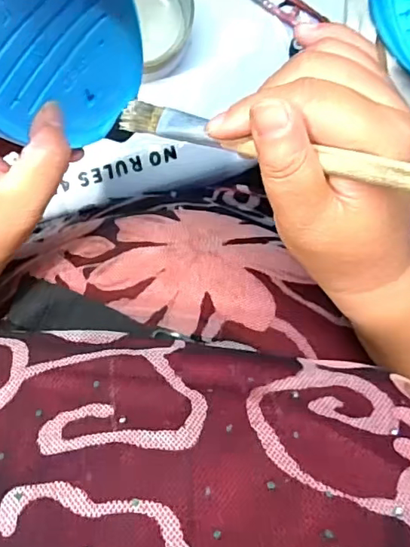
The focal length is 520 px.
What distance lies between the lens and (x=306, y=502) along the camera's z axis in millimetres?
188

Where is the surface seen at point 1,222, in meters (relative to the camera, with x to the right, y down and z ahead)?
(-0.101, -0.025, 0.243)

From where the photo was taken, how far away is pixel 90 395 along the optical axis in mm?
202

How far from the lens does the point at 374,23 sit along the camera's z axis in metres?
0.456

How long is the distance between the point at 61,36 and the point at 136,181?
23.4 cm

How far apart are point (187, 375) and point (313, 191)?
92 mm

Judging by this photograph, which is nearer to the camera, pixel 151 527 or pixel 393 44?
pixel 151 527

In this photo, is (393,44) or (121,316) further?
(393,44)

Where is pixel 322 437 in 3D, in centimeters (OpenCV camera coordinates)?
(4.3, 6.2, 20.7)

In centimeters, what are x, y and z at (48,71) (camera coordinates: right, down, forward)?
(-7.5, -9.6, 23.6)

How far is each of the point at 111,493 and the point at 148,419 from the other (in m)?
0.032

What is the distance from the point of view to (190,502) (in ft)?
0.587

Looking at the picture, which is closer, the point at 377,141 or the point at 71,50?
the point at 377,141

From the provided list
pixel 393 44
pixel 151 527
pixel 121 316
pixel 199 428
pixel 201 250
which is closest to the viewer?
pixel 151 527

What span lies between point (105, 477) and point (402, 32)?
43.0cm

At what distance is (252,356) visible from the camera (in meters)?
0.250

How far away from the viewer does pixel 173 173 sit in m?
0.464

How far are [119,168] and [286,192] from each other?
0.897 feet

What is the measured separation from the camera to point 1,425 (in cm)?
18.8

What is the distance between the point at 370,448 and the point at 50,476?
120 millimetres

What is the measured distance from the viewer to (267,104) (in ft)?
0.645

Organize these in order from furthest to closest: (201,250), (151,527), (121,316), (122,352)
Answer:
(201,250), (121,316), (122,352), (151,527)

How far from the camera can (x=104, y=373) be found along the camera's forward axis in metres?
0.212
